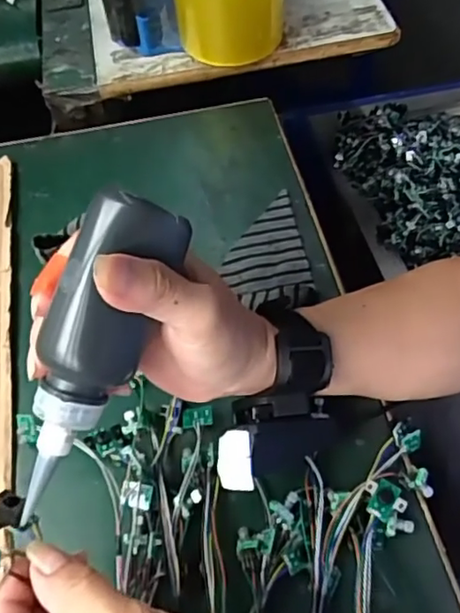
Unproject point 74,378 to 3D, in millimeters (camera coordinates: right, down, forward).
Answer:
(-66, 30, 255)

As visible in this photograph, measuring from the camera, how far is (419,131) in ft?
2.355

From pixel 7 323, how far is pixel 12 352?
0.024m

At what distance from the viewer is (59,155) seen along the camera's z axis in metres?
0.536

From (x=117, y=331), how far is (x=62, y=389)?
0.113ft

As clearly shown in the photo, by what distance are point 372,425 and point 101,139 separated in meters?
0.354

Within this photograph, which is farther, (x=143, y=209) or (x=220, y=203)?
(x=220, y=203)

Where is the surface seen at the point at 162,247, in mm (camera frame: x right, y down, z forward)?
(-30, -26, 258)

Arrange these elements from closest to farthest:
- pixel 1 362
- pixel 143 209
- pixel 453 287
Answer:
1. pixel 143 209
2. pixel 453 287
3. pixel 1 362

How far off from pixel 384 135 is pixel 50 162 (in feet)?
1.307

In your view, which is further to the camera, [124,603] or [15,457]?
[15,457]

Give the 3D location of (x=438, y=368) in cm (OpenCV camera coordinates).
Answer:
(13.3, 3.9, 37.2)

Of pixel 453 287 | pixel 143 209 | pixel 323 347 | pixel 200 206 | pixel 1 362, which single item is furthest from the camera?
pixel 200 206

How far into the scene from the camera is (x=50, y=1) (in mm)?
617

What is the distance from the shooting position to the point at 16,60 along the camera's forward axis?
610 mm

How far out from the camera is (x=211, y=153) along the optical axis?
52.4 cm

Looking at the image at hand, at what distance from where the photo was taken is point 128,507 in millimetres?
358

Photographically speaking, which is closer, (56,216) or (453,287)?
(453,287)

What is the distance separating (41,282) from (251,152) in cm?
29.7

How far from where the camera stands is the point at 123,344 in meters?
0.262

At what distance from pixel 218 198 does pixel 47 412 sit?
277mm

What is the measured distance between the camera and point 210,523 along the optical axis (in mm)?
354

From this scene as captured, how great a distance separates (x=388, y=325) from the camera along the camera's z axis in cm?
35.4
